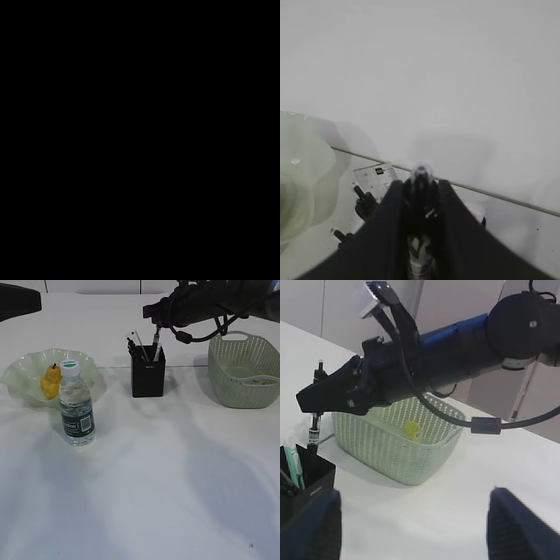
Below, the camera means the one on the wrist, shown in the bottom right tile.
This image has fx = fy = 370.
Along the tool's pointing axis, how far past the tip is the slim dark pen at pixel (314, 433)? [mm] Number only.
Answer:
315
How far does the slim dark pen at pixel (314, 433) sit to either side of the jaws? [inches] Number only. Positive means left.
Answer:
4.7
